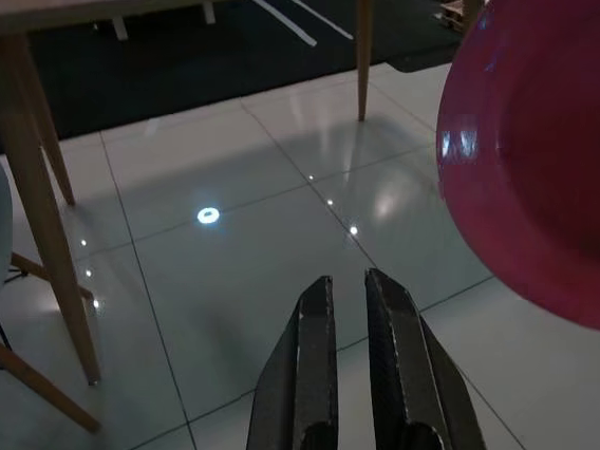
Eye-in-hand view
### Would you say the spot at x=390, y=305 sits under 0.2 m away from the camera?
Yes.

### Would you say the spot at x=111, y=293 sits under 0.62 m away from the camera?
No.

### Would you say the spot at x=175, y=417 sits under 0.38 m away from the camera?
No.

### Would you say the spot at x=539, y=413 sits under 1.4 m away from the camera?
Yes.

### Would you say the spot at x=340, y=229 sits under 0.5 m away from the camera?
No.

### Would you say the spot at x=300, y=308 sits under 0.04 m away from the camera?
No.

